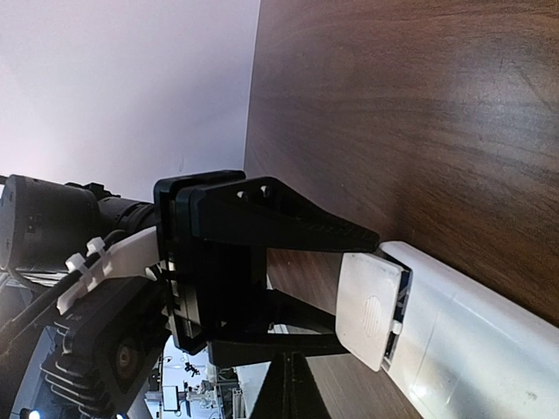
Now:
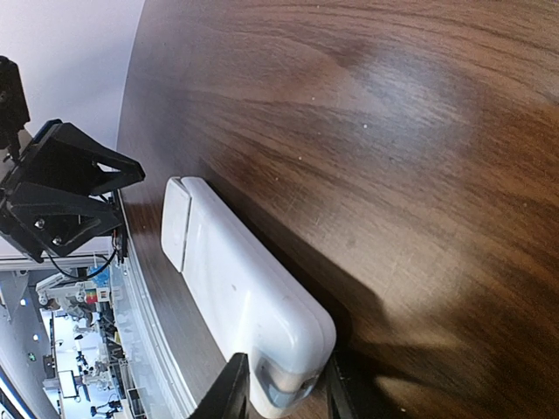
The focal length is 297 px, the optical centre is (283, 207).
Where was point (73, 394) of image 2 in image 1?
[174, 409]
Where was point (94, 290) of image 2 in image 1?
hidden
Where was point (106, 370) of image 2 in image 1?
[213, 389]
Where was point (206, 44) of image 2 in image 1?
[380, 40]
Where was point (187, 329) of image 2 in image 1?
[349, 391]
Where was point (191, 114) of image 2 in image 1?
[372, 128]
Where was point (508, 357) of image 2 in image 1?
on the gripper
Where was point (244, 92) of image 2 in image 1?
[475, 91]
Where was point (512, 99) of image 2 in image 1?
out of view
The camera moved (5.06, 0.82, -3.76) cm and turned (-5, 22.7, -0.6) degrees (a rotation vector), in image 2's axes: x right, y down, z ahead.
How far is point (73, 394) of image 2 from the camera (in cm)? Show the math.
Match in image 1: (174, 409)
Lens distortion: too large to triangulate
Depth by eye ≈ 219.7 cm
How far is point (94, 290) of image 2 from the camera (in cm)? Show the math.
Match in image 1: hidden, so can't triangulate
Depth by eye ≈ 84.9 cm
